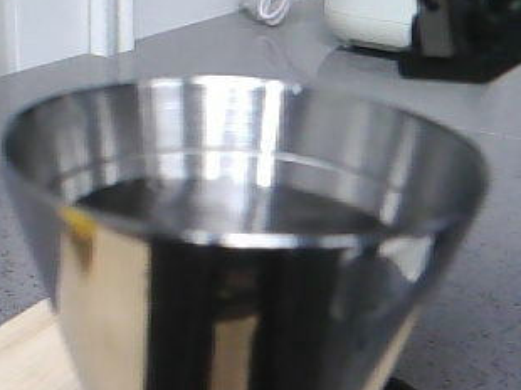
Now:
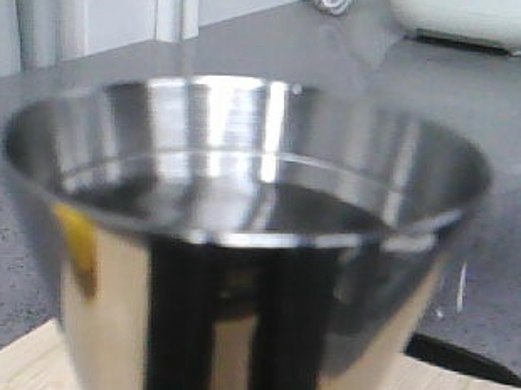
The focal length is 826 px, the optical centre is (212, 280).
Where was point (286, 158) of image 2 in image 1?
moved
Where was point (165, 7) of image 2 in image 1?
[99, 20]
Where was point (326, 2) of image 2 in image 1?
[263, 13]
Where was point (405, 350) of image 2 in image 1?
hidden
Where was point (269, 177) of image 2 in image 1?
moved
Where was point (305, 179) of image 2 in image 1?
moved
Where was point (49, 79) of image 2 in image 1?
out of view
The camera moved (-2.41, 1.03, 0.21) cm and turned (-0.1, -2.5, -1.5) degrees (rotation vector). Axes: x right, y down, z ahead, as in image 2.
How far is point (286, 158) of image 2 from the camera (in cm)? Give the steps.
Match in image 1: it moved, so can't triangulate
Depth ≈ 10.0 cm
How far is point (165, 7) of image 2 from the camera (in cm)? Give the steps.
Match in image 1: (99, 20)
Lens distortion: small
Without the rotation = (99, 20) rotated by (0.1, 2.5, 1.5) degrees = (142, 17)
Shift in x = 142 − 165 = -23 px
Pixels from centre = 142 − 212 = -70 px
Depth = (focal length × move right − pixels from centre × move ahead) / shift = (826 × (-2.41) − (-70) × 0.21) / (-23) = (-1990.66 − (-14.7)) / (-23) = -1975.96 / (-23) = 85.9 cm
